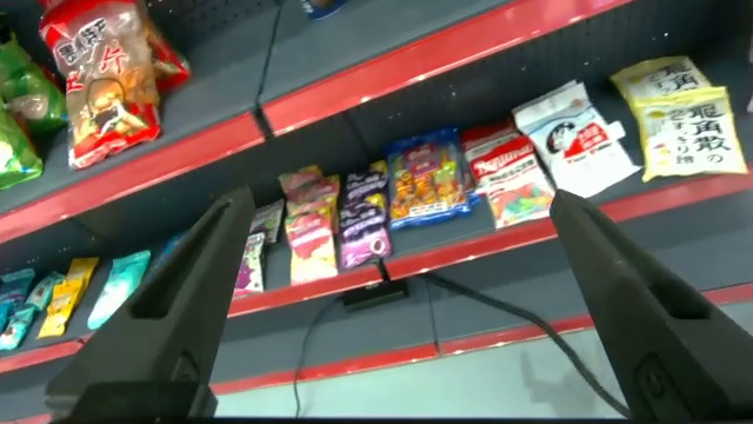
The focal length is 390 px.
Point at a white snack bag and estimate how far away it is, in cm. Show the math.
Location: (568, 131)
Opposite edges: (545, 94), (607, 186)
Apparent size = sqrt((607 - 545)^2 + (186 - 94)^2) = 111 px
Actual size ≈ 21.7 cm
Distance from the camera = focal length * actual size / apparent size = 390 * 21.7 / 111 = 76.2 cm
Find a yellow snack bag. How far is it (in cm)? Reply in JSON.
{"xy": [686, 123], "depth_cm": 67.0}
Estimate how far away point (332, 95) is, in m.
0.447
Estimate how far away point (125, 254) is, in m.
1.188
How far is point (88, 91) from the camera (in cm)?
55.0
